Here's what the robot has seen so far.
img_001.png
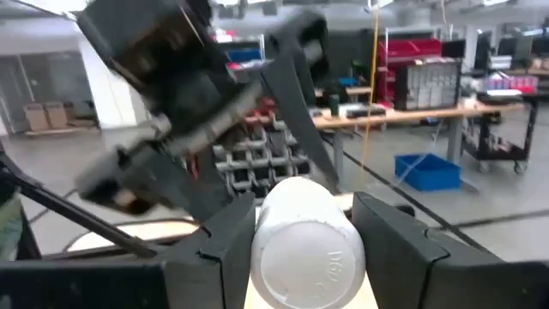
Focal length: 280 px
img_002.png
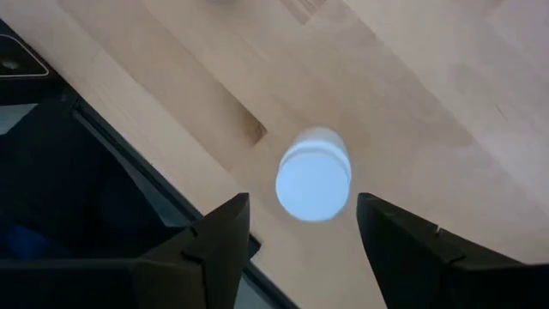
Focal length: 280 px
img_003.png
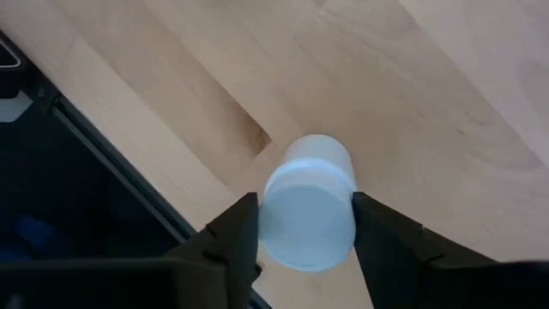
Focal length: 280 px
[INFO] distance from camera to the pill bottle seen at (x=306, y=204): 0.10 m
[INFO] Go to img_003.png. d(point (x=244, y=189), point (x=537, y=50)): 0.17 m
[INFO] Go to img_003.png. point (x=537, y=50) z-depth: 0.12 m
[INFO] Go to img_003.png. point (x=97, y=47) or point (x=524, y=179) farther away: point (x=97, y=47)
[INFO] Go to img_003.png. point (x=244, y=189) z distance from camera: 0.18 m
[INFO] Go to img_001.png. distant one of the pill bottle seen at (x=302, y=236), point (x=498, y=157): point (x=498, y=157)
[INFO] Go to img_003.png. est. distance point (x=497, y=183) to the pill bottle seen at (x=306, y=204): 0.12 m
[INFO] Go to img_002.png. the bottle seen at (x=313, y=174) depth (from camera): 0.13 m
